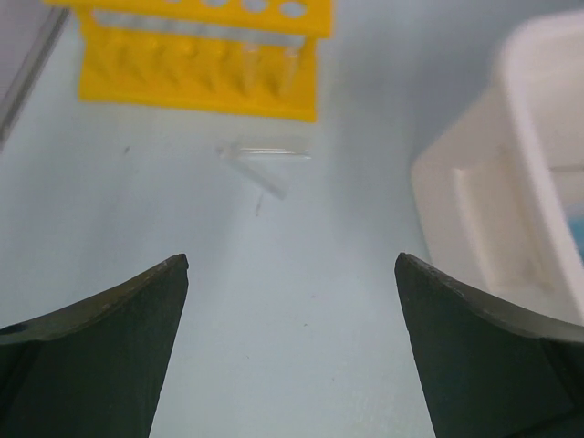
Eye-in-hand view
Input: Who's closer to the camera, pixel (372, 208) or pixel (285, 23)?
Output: pixel (285, 23)
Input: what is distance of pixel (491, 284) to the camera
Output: 22.0 cm
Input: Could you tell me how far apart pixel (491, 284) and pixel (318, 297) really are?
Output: 16.2 cm
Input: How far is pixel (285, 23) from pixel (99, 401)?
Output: 29.6 cm
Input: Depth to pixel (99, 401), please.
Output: 8.3 cm
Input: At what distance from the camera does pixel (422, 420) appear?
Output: 33.3 cm
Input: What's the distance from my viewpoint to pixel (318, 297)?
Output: 34.3 cm
